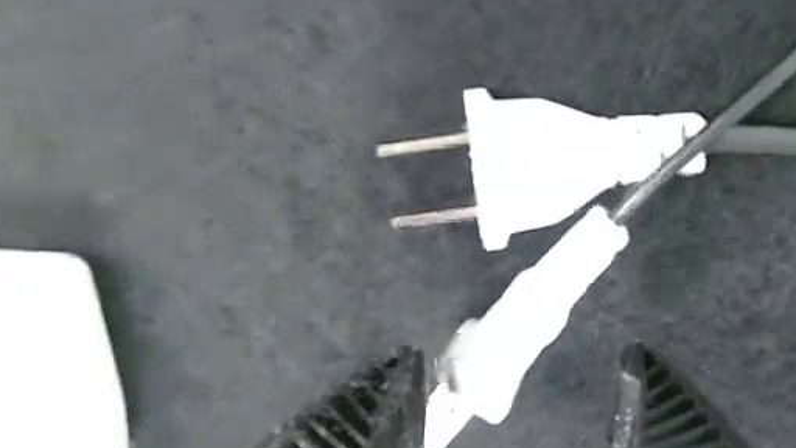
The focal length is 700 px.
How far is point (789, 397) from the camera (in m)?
0.15
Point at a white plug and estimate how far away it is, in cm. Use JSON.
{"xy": [543, 157], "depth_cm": 12.5}
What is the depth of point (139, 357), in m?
0.15
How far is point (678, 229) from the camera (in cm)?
13.1
